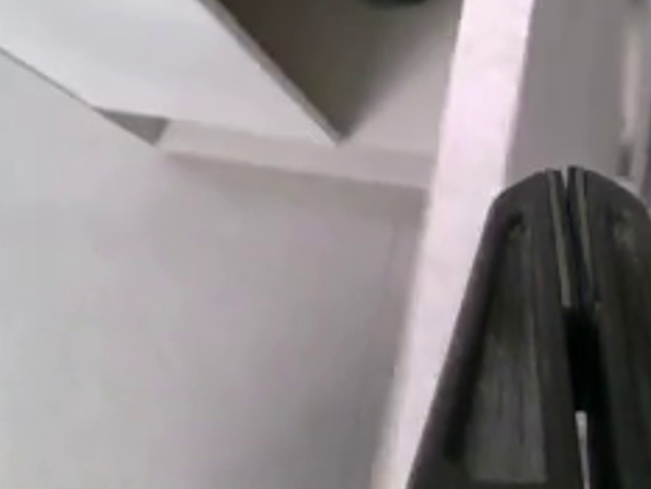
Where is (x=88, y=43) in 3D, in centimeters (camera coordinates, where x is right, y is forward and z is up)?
(-18.8, 79.4, 16.5)

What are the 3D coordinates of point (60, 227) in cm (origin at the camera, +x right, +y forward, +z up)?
(-30.8, 116.8, 2.1)

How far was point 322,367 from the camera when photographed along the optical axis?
1041mm

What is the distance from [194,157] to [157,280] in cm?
14.9

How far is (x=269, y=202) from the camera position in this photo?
1075mm

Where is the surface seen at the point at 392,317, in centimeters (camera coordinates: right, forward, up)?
(7.5, 101.1, -7.9)

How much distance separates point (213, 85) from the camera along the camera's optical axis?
828 mm

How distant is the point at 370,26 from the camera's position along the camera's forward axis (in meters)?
0.915

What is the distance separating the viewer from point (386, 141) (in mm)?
885

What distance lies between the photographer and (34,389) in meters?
1.157

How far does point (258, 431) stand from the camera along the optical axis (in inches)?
41.65

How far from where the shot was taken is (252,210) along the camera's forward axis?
3.550ft

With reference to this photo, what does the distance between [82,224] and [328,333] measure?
33.3cm

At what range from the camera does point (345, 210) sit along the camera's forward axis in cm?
104.1

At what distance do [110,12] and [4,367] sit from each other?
60.7 cm
